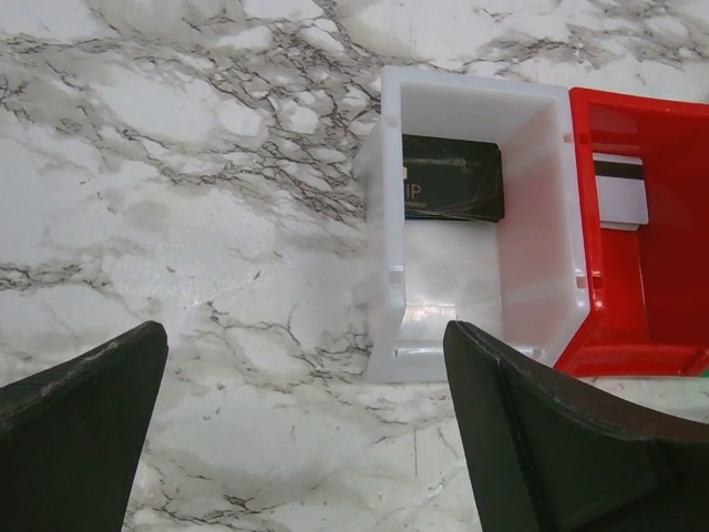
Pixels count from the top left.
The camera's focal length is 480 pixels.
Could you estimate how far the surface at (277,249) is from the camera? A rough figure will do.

It's 32 cm away.

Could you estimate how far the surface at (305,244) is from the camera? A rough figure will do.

About 33 cm from the camera.

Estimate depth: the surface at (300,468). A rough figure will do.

It's 30 cm away.

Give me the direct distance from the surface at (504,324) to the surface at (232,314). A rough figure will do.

Close to 19 cm.

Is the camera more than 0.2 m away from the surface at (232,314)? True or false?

true

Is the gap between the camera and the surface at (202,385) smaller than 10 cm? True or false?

false

